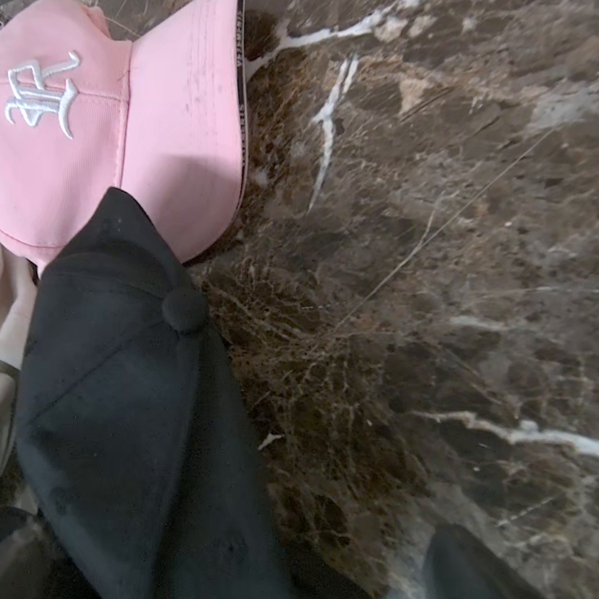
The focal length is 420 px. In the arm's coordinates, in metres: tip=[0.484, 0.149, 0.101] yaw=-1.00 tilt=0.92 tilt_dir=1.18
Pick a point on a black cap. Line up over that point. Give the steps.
Black cap: pixel (135, 436)
Going straight down, the gripper lands at: (374, 498)
Error right in the picture ≈ -0.048 m
Error up in the picture ≈ 0.023 m
Picture right, in the arm's axes = (cos(yaw), sin(yaw)) = (cos(-1.00), sin(-1.00)) = (0.540, -0.841)
Picture up, in the arm's axes = (-sin(yaw), cos(yaw)) = (0.841, 0.540)
Move = error right × picture right + error up × picture up = -0.048 × (0.540, -0.841) + 0.023 × (0.841, 0.540) = (-0.007, 0.053) m
New position = tip + move = (0.484, 0.149) + (-0.007, 0.053) = (0.477, 0.202) m
Length of the move = √((-0.007)² + 0.053²) = 0.053 m
Lined up to begin with (within 0.02 m)? 0.053 ≥ 0.02, so no
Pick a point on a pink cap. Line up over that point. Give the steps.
Pink cap: pixel (89, 113)
Going straight down, the gripper lands at: (374, 498)
Error right in the picture ≈ -0.123 m
Error up in the picture ≈ 0.181 m
Picture right, in the arm's axes = (cos(yaw), sin(yaw)) = (cos(-1.00), sin(-1.00)) = (0.540, -0.841)
Picture up, in the arm's axes = (-sin(yaw), cos(yaw)) = (0.841, 0.540)
Move = error right × picture right + error up × picture up = -0.123 × (0.540, -0.841) + 0.181 × (0.841, 0.540) = (0.086, 0.201) m
New position = tip + move = (0.484, 0.149) + (0.086, 0.201) = (0.570, 0.350) m
Length of the move = √(0.086² + 0.201²) = 0.219 m
Lined up to begin with (within 0.02 m)? 0.219 ≥ 0.02, so no
